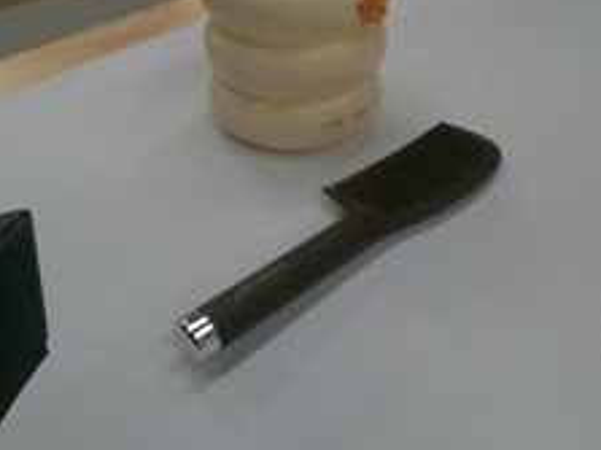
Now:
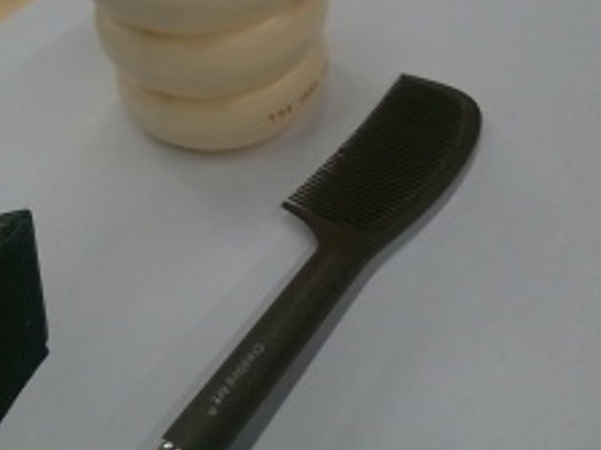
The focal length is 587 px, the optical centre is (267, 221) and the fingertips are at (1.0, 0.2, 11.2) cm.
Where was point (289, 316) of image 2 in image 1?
[312, 252]
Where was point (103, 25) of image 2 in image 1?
[210, 39]
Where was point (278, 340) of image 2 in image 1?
[300, 267]
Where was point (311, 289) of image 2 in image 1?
[334, 239]
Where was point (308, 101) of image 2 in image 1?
[358, 121]
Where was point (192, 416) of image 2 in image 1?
[221, 298]
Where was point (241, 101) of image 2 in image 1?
[305, 109]
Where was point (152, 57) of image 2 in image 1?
[242, 57]
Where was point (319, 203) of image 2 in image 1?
[351, 189]
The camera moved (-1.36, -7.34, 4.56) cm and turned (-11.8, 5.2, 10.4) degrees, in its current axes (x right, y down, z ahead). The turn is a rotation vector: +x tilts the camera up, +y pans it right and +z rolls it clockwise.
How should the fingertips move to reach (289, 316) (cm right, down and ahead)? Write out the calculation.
Same point in image 1: (312, 252)
Lens distortion: small
Without the rotation = (312, 252) rotated by (11.8, -5.2, -10.4) degrees = (253, 127)
Shift in y = 127 - 316 = -189 px
Pixels from centre = 127 - 221 = -94 px
Depth = (focal length * move down - pixels from centre * move ahead) / shift = (587 * (-7.34) - (-94) * 4.56) / (-189) = (-4308.58 - (-428.64)) / (-189) = -3879.94 / (-189) = 20.5 cm
Right of the camera = (x - centre x) * depth / focal length = (289 - 267) * 20.5 / 587 = 0.8 cm
Down from the camera = (y - centre y) * depth / focal length = (316 - 221) * 20.5 / 587 = 3.3 cm
Offset = (right, down, depth) - fingertips = (0.8, 3.3, 20.5) - (1.0, 0.2, 11.2) = (-0.2, 3.1, 9.3) cm
Is that point where the fingertips would close? no
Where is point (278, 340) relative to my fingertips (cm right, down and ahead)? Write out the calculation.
Same point in image 1: (300, 267)
Lens distortion: small
Without the rotation = (300, 267) rotated by (11.8, -5.2, -10.4) degrees = (244, 144)
Shift in y = 144 - 340 = -196 px
Pixels from centre = 144 - 221 = -77 px
Depth = (focal length * move down - pixels from centre * move ahead) / shift = (587 * (-7.34) - (-77) * 4.56) / (-196) = (-4308.58 - (-351.12)) / (-196) = -3957.46 / (-196) = 20.2 cm
Right of the camera = (x - centre x) * depth / focal length = (278 - 267) * 20.2 / 587 = 0.4 cm
Down from the camera = (y - centre y) * depth / focal length = (340 - 221) * 20.2 / 587 = 4.1 cm
Offset = (right, down, depth) - fingertips = (0.4, 4.1, 20.2) - (1.0, 0.2, 11.2) = (-0.6, 3.9, 9.0) cm
Is that point where the fingertips would close? no
